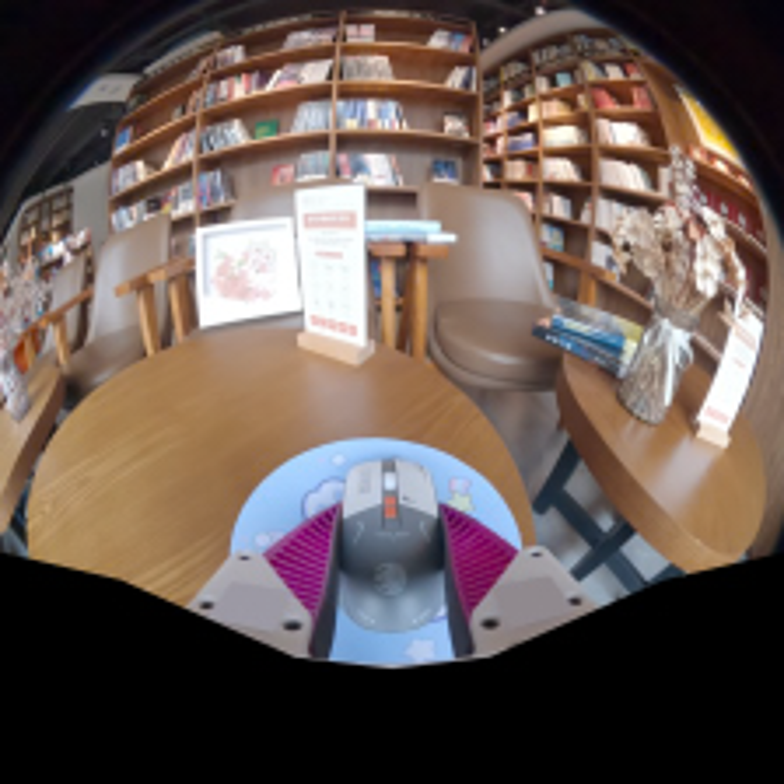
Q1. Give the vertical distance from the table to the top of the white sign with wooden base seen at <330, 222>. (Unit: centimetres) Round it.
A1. 20cm

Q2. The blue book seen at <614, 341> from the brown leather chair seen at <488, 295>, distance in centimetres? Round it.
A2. 61cm

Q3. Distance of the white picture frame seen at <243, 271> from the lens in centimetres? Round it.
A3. 71cm

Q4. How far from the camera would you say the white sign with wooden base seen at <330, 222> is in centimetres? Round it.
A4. 30cm

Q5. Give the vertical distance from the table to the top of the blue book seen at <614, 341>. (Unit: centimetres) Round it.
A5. 4cm

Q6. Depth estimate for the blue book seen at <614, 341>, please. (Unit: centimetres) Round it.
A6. 40cm

